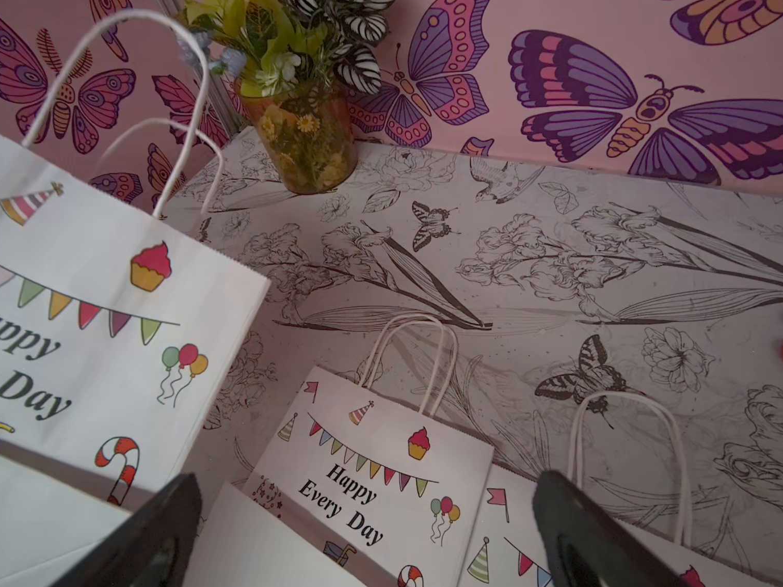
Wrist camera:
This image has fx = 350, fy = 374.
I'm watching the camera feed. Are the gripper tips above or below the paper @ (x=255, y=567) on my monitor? above
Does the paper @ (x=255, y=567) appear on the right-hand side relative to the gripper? no
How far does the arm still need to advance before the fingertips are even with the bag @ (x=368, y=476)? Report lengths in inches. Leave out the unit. 6.3
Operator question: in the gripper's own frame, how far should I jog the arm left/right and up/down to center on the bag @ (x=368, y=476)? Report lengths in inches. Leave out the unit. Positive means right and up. [0.1, -7.9]
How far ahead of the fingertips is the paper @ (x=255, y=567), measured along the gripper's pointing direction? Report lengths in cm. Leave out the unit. 10.4
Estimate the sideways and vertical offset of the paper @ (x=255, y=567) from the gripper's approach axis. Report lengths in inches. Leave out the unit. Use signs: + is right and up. [-3.7, -9.2]
